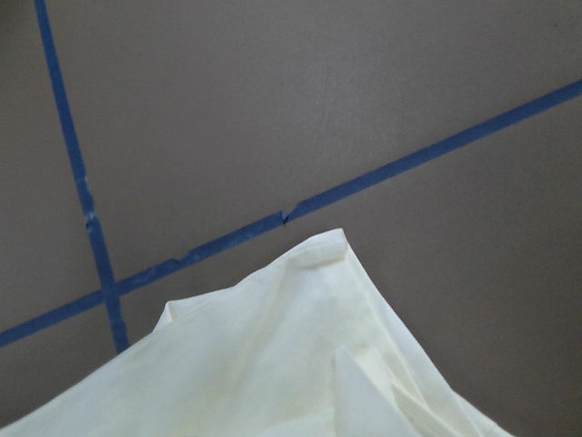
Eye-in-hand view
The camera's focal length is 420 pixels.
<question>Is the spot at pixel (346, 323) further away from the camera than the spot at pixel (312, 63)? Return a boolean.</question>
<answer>false</answer>
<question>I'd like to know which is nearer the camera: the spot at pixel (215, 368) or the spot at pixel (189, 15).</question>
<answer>the spot at pixel (215, 368)</answer>
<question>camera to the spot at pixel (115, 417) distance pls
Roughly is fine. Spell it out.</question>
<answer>twenty-four centimetres</answer>
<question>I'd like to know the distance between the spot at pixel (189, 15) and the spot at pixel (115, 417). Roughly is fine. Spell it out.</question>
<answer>thirty-one centimetres</answer>
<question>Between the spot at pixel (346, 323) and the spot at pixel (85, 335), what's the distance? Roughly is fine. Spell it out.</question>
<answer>seventeen centimetres</answer>
